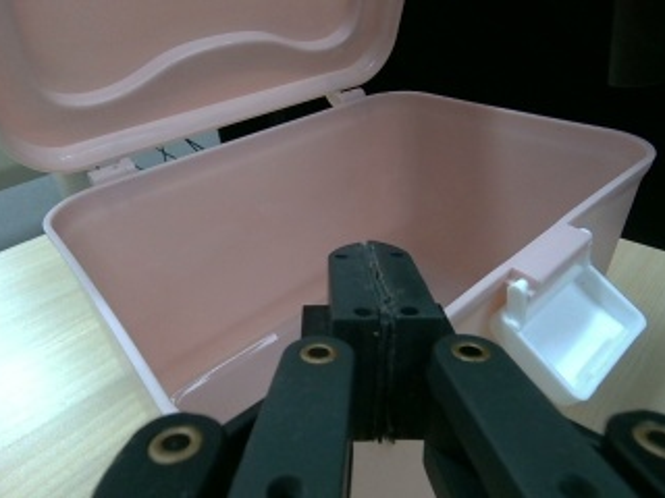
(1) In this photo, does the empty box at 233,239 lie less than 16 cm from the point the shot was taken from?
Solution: no
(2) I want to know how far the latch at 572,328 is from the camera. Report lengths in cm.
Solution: 13.7 cm
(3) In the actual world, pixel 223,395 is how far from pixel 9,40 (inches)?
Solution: 7.5 in
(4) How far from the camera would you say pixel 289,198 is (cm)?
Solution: 26.6 cm
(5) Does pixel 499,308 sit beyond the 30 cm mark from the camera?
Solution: no
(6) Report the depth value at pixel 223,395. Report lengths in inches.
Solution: 9.8 in
